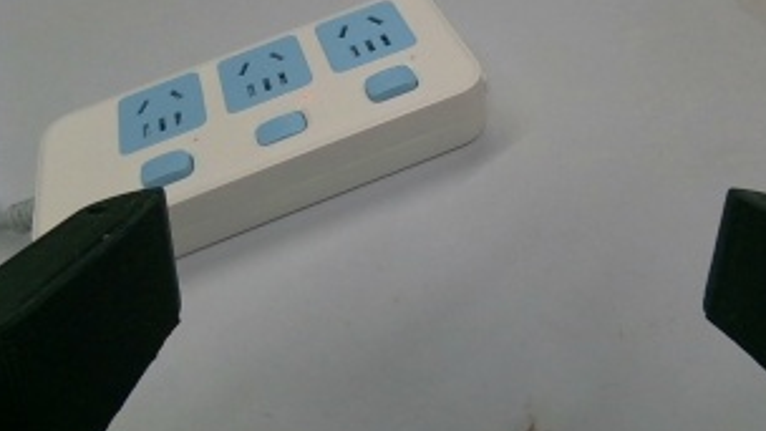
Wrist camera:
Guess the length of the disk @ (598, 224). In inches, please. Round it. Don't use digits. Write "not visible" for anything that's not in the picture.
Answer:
not visible
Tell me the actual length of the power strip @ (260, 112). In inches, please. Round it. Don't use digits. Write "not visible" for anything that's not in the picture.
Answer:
six inches
